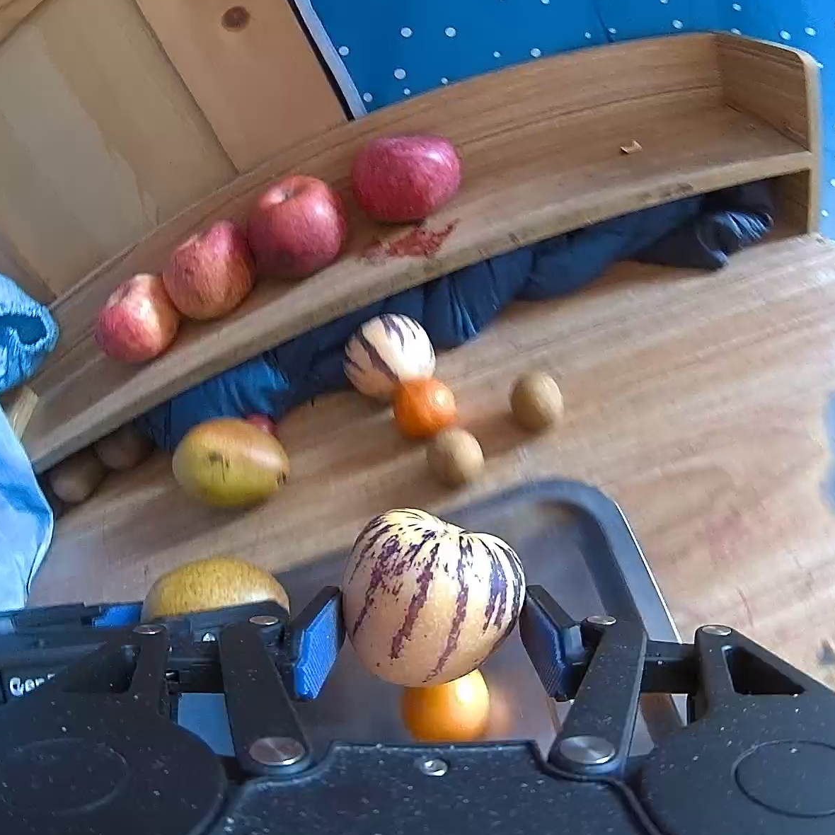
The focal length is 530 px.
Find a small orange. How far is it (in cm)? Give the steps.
Location: (424, 402)
Edge pixels: (394, 411), (455, 403)
Span in pixels = √((455 − 394)² + (411 − 403)²) = 62 px
True span ≈ 3.3 cm
Depth = focal length × true span / span in pixels = 530 × 3.3 / 62 = 28.2 cm
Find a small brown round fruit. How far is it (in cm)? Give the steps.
Location: (534, 400)
Edge pixels: (525, 373), (546, 428)
Span in pixels = √((546 − 525)² + (428 − 373)²) = 59 px
True span ≈ 2.9 cm
Depth = focal length × true span / span in pixels = 530 × 2.9 / 59 = 26.1 cm
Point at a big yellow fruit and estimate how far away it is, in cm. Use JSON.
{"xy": [228, 463], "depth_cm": 27.7}
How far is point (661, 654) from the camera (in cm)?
9.1
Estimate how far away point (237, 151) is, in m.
0.31
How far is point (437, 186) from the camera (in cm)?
28.4
